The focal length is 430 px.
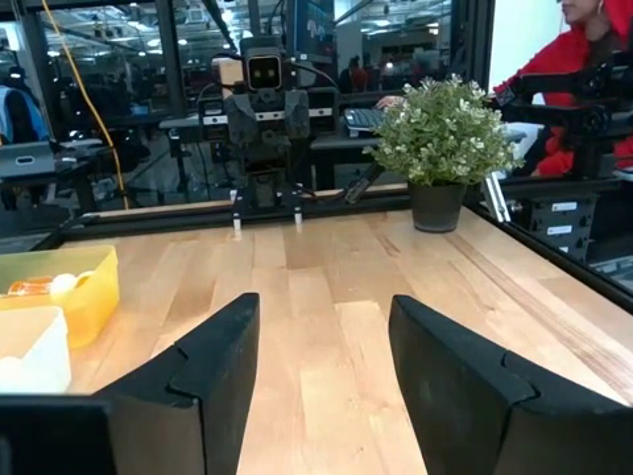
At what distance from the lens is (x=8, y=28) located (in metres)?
2.860

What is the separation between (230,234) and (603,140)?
27.96 inches

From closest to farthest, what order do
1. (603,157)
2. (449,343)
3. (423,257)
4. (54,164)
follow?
(449,343)
(423,257)
(603,157)
(54,164)

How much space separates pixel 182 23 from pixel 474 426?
9.868 ft

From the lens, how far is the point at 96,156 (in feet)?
8.023

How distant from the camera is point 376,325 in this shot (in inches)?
17.90

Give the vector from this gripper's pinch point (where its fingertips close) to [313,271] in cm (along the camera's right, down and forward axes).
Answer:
(-0.9, 2.6, 47.9)

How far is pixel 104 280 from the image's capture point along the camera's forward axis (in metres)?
0.474

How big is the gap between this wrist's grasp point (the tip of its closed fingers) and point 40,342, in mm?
327

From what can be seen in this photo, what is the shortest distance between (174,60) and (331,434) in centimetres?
266.4

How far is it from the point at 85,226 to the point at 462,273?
66.9 cm

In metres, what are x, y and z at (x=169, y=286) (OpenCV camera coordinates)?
(-0.200, 0.067, 0.565)

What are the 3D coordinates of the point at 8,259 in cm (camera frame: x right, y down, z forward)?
(-39.0, 2.7, 51.2)

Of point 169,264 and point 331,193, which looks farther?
point 331,193

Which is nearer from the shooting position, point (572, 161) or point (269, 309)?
point (269, 309)

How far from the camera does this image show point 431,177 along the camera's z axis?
638 mm

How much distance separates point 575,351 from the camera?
0.399 metres

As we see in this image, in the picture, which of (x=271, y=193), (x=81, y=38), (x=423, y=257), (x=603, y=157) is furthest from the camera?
(x=81, y=38)

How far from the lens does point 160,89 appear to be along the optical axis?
314.7 cm

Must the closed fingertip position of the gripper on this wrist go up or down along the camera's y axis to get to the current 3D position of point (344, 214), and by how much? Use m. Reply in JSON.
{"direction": "up", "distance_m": 0.064}

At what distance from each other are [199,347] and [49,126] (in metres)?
3.419

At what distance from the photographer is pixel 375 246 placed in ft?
2.172

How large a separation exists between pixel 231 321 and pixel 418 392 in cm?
4.1

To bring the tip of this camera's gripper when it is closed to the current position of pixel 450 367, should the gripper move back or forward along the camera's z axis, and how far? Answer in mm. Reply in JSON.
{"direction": "back", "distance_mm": 34}

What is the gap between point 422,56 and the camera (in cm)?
318.8

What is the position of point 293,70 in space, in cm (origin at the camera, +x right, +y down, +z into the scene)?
(-3.3, -23.4, 59.9)

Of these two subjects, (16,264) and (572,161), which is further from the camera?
(572,161)
